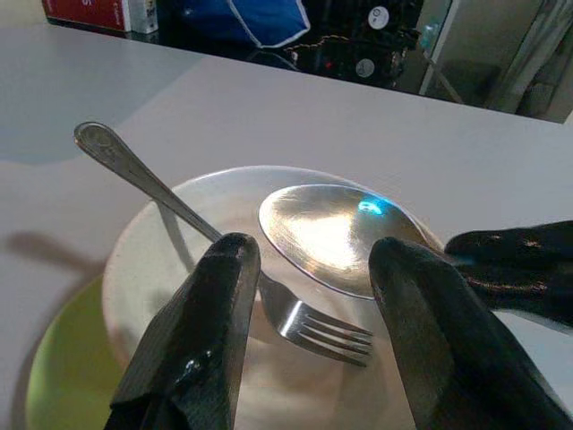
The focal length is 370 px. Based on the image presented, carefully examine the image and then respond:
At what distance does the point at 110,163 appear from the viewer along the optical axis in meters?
0.163

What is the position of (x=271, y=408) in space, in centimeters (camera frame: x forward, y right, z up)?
(16.9, -0.8, -8.7)

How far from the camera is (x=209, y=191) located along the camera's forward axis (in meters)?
0.210

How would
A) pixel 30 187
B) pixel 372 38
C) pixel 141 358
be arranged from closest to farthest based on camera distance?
1. pixel 141 358
2. pixel 30 187
3. pixel 372 38

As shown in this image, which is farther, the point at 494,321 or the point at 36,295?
the point at 36,295

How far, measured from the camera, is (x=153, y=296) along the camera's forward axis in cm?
17.3

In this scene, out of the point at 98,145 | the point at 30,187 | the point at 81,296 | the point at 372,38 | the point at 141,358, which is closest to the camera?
the point at 141,358

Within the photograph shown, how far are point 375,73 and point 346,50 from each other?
97 millimetres

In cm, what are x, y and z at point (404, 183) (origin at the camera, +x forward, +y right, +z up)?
(37.6, 11.9, 3.7)

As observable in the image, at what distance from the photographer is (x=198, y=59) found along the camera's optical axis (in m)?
0.607

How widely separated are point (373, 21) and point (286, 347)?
0.924m

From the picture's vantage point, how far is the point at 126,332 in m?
0.143

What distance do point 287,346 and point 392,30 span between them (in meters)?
0.925

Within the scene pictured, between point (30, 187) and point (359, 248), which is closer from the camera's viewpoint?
point (359, 248)

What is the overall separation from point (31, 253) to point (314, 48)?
29.68 inches

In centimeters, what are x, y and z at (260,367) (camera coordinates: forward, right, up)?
(18.0, -1.4, -7.3)

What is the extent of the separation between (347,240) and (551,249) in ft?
0.263

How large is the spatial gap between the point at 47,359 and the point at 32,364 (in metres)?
0.014

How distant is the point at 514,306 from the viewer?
125mm

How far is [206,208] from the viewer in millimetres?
209

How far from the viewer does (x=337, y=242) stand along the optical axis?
0.573ft

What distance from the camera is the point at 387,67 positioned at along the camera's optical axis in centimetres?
84.3

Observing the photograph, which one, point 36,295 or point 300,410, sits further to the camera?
point 36,295
